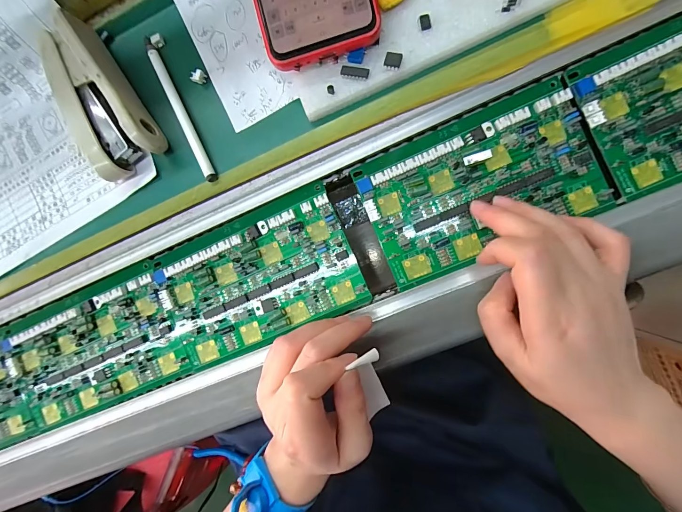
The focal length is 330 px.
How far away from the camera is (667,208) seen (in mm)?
211

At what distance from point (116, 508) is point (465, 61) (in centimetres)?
74.3

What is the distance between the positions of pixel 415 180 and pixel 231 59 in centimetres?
16.8

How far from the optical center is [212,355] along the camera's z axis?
26.7cm

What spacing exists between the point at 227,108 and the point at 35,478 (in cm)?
35.0

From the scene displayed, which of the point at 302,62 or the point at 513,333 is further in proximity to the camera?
the point at 302,62

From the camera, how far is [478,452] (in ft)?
1.12

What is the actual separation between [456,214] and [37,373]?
37.2cm

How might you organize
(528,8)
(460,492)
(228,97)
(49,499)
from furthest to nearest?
(49,499), (460,492), (228,97), (528,8)

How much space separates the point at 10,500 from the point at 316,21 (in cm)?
45.7

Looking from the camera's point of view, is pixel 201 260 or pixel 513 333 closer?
pixel 513 333

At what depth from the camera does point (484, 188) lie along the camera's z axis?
0.23 m

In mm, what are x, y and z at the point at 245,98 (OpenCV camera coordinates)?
(-72, -119, 252)

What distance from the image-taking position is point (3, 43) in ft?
0.84

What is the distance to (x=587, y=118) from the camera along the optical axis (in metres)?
0.22

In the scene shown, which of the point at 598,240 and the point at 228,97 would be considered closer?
the point at 598,240

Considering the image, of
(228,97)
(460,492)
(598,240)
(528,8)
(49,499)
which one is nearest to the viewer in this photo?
(598,240)

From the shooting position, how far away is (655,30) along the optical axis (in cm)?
22.2

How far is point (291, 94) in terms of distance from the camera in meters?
0.25

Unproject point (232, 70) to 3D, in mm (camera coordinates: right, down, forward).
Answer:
(-82, -141, 254)

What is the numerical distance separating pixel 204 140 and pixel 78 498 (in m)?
0.52

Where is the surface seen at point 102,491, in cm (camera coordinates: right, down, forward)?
(-37.5, 36.9, 52.4)

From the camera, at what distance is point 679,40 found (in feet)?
0.70
